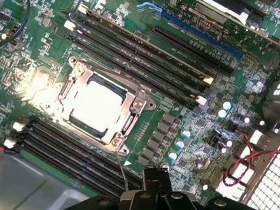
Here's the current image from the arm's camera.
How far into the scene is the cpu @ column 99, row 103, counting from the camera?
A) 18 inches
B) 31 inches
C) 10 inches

C

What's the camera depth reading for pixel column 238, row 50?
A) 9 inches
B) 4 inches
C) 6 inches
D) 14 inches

A

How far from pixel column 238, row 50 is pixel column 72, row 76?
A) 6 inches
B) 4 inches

A

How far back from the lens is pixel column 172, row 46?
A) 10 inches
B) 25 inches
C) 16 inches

A

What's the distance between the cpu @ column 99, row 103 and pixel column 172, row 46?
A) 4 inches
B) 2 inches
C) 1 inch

A

